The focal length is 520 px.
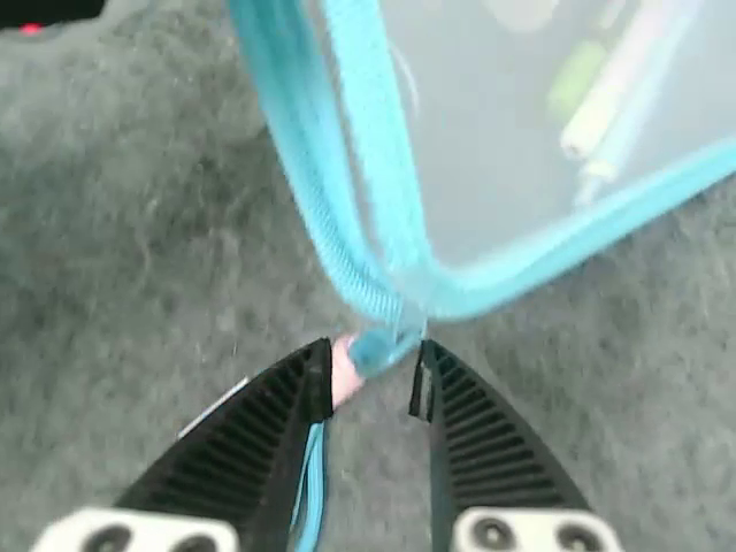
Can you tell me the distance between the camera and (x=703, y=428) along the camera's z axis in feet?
0.697

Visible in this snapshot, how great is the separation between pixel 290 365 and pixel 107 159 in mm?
113

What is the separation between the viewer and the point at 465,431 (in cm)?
9.9

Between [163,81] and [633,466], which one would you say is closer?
[163,81]

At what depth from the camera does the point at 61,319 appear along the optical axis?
7.19 inches

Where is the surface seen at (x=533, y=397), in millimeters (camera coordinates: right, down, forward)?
(67, 50, 204)

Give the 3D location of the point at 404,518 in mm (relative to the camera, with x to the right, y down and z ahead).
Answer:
(16, 94, 198)

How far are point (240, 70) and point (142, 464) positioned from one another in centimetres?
14.5

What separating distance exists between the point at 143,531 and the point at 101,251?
5.26 inches

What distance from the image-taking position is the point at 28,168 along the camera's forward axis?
0.592 ft

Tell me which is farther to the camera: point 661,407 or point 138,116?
point 661,407

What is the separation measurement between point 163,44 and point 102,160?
46 millimetres

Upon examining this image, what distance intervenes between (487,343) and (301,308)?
0.072 metres

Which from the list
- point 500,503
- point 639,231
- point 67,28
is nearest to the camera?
point 500,503

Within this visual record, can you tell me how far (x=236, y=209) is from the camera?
18.8 centimetres

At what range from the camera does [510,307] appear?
0.202 m

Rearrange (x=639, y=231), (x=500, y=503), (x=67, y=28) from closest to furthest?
(x=500, y=503) → (x=67, y=28) → (x=639, y=231)

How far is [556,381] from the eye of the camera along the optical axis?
205mm

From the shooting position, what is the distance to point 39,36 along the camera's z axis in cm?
18.0

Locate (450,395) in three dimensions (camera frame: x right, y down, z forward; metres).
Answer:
(0.019, 0.026, 0.110)

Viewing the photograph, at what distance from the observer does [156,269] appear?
18.5cm

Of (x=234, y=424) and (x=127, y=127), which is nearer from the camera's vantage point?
(x=234, y=424)

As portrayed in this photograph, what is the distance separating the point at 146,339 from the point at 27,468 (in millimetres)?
61
